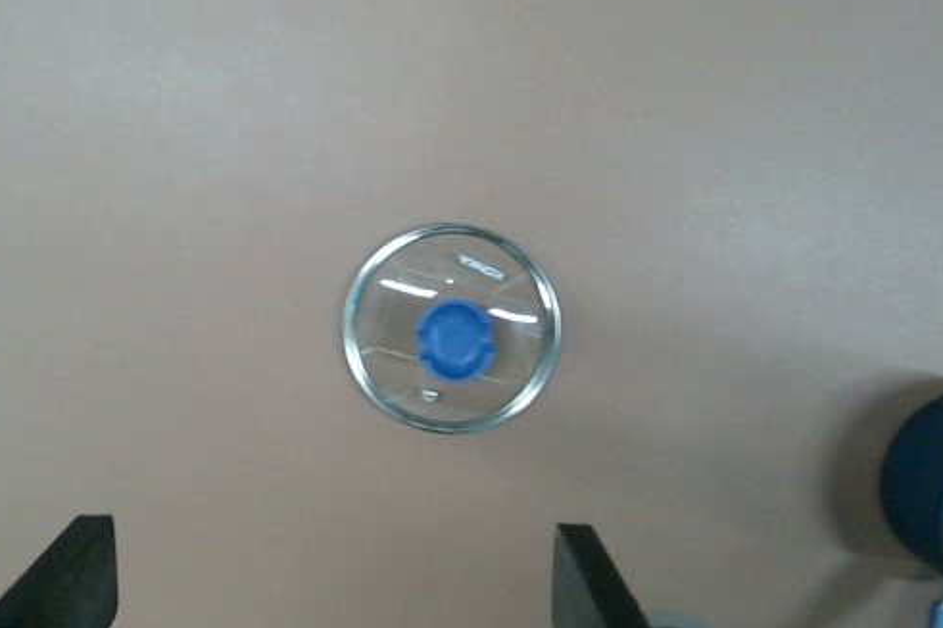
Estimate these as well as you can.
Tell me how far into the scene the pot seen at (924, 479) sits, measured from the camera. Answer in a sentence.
It's 55.4 cm away.
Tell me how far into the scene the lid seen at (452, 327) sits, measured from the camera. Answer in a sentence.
It's 55.1 cm away.
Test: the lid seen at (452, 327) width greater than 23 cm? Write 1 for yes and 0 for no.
0
